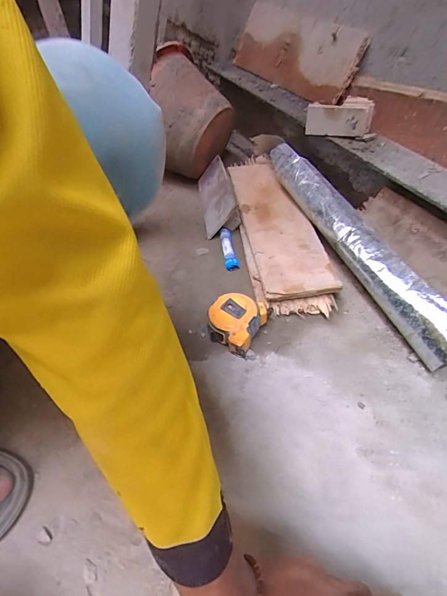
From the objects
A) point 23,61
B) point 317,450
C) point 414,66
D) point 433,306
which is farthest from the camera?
point 414,66

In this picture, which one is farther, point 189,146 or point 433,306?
point 189,146

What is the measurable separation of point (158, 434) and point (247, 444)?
10.39 inches

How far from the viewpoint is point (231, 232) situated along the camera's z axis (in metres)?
0.668

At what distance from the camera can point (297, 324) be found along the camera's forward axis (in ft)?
1.737

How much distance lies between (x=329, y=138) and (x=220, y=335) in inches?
15.61

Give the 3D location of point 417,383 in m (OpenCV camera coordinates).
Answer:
(0.263, 0.116, 0.472)

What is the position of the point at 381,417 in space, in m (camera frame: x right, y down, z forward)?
(0.199, 0.150, 0.439)

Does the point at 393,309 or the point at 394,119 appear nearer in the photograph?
the point at 393,309

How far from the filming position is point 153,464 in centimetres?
18.3

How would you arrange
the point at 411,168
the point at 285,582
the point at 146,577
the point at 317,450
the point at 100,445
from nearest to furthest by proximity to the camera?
the point at 100,445
the point at 285,582
the point at 146,577
the point at 317,450
the point at 411,168

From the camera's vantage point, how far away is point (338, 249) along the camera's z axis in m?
0.578

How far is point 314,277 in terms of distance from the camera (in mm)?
541

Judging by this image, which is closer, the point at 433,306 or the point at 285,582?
the point at 285,582

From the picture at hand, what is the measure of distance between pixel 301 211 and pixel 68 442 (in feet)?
1.700

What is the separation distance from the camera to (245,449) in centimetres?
41.0

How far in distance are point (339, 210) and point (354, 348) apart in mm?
229

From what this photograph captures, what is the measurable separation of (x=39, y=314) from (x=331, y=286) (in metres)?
0.452

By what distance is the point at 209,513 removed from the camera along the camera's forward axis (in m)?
0.200

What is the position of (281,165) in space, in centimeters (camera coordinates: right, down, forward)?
(11.0, -25.0, 65.9)

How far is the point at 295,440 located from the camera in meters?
0.416

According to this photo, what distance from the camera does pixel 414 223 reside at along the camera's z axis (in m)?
0.538

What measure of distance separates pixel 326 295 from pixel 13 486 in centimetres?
46.7
